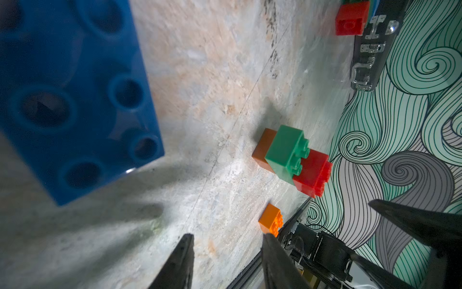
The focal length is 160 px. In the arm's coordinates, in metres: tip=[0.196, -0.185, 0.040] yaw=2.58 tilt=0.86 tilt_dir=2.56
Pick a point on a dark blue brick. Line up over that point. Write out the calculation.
Dark blue brick: pixel (75, 100)
Where the gripper would land: (192, 208)
Offset right in the picture ≈ -0.040 m
Offset up in the picture ≈ 0.081 m
Picture right, in the arm's axes = (cos(yaw), sin(yaw)) = (cos(2.58), sin(2.58)) = (-0.846, 0.533)
Picture up, in the arm's axes = (-sin(yaw), cos(yaw)) = (-0.533, -0.846)
Move = offset right * picture right + offset up * picture up = -0.040 * (-0.846, 0.533) + 0.081 * (-0.533, -0.846) = (-0.009, -0.090) m
New position = tip + move = (0.196, -0.185) + (-0.009, -0.090) = (0.187, -0.275) m
Distance to move = sqrt((-0.009)^2 + (-0.090)^2) = 0.090 m
Lined up already (within 0.02 m)? 0.090 >= 0.02, so no
